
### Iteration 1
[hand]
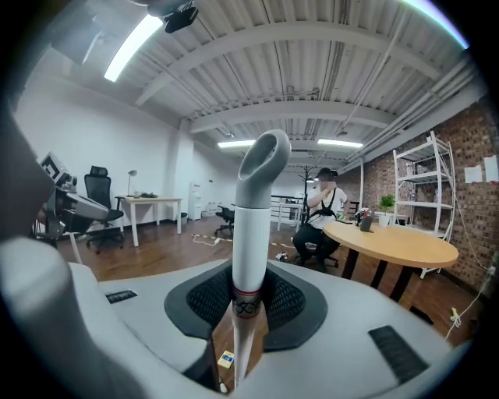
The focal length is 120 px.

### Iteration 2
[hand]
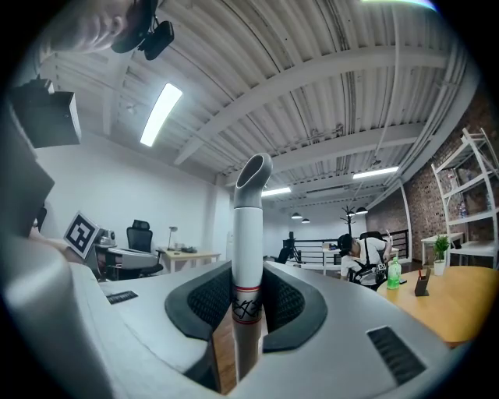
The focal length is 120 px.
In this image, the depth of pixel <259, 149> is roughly 383 centimetres.
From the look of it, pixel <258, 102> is 188 centimetres from the camera.
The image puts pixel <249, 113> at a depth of 257 centimetres.
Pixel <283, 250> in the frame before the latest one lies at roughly 295 centimetres from the camera.
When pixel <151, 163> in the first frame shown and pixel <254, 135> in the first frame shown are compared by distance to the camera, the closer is pixel <151, 163> in the first frame shown.
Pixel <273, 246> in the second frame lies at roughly 882 centimetres from the camera.
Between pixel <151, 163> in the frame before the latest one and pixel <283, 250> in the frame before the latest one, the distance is 526 centimetres.
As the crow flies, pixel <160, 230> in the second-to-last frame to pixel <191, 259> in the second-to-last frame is 221 centimetres.
